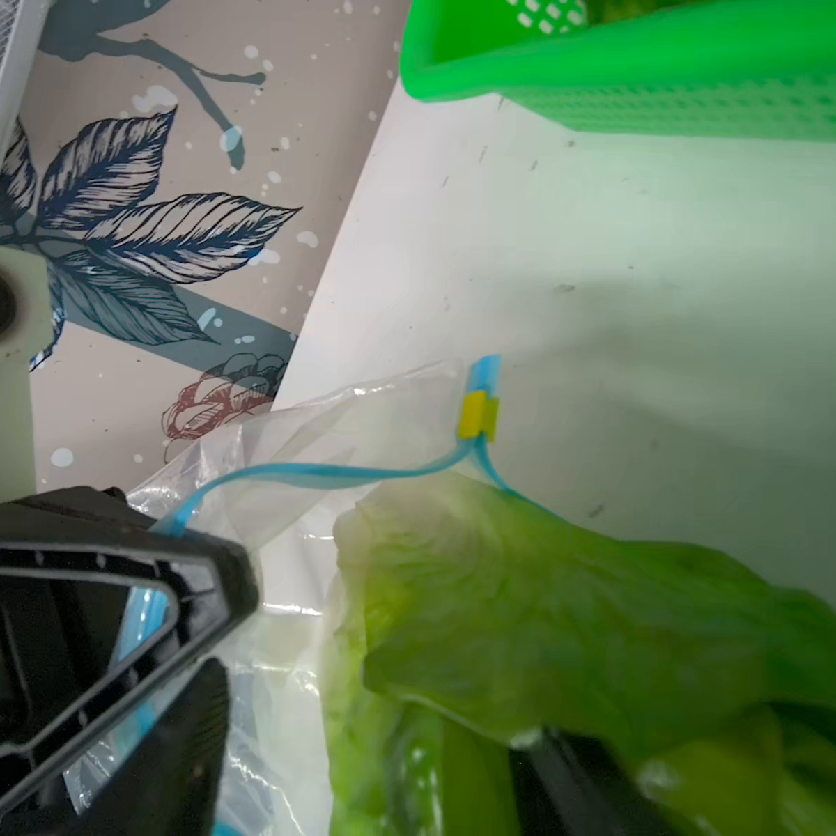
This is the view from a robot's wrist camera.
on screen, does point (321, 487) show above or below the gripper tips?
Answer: above
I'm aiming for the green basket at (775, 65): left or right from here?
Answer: right
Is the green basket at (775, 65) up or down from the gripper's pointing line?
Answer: up
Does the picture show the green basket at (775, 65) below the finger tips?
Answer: no
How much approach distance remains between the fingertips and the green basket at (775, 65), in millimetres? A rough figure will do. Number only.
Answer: 49
